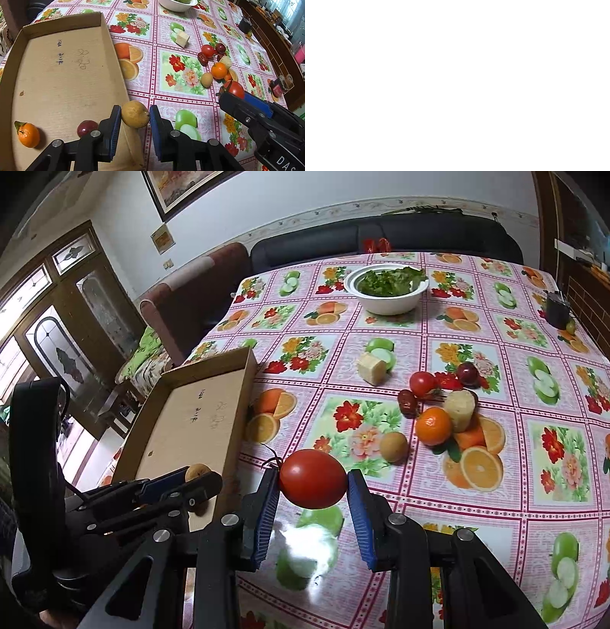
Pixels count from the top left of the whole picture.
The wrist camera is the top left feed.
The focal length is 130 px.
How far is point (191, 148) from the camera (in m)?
0.061
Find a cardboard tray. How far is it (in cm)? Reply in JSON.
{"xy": [57, 72], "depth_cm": 19.7}
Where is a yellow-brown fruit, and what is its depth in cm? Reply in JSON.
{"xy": [135, 114], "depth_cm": 10.7}
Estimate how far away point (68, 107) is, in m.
0.168
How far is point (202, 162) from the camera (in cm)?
6.1
